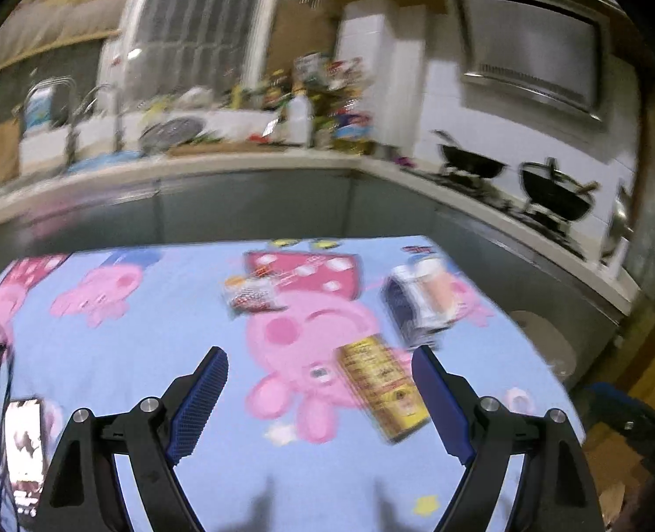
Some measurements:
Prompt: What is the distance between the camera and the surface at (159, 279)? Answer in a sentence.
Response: Its depth is about 14.8 inches.

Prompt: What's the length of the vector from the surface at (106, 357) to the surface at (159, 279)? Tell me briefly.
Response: ~6.7 inches

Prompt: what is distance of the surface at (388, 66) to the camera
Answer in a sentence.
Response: The depth is 46.5 inches.

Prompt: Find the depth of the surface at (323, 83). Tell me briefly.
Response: 45.2 inches.

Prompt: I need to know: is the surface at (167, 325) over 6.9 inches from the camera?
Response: yes

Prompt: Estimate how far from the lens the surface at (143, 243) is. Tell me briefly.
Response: Estimated at 24.5 inches.

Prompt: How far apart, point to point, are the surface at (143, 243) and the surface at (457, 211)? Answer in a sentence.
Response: I'd say 37.8 inches.

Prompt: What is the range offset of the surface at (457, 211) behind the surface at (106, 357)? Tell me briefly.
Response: by 22.3 inches

